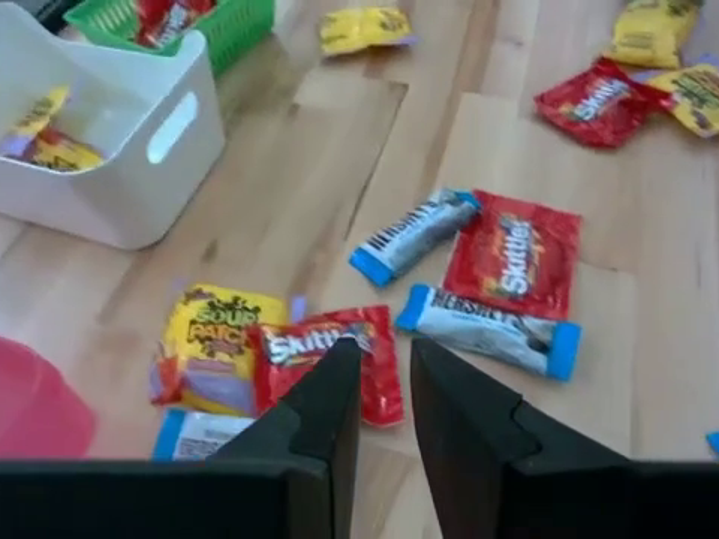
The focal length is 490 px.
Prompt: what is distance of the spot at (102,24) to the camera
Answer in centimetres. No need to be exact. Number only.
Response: 40

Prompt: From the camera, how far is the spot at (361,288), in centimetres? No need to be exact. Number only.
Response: 30

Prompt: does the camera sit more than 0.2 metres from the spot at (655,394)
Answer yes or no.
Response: yes

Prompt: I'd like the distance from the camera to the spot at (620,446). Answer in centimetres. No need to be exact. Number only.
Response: 24

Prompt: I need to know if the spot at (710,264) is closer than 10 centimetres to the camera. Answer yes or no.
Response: no

